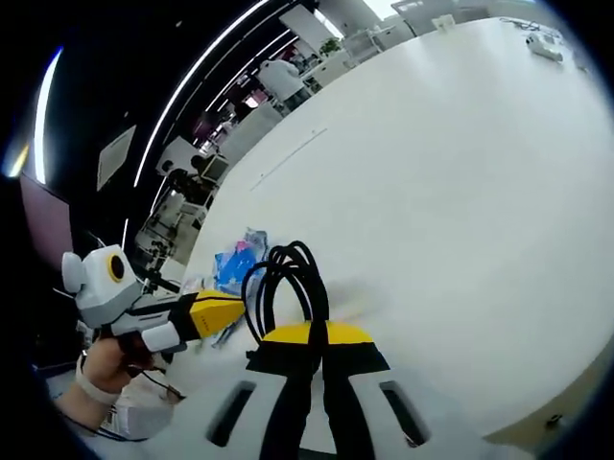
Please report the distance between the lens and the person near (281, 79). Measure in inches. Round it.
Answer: The camera is 80 in from the person near (281, 79).
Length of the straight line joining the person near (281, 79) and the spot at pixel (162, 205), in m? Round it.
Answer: Approximately 4.56 m.
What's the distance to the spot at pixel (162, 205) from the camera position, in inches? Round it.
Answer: The spot at pixel (162, 205) sits about 170 in away.
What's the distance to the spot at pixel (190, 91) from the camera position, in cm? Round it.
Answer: Somewhere near 335 cm.
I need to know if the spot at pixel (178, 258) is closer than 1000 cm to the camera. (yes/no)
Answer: Yes
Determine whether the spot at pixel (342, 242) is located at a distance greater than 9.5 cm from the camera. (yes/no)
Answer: Yes
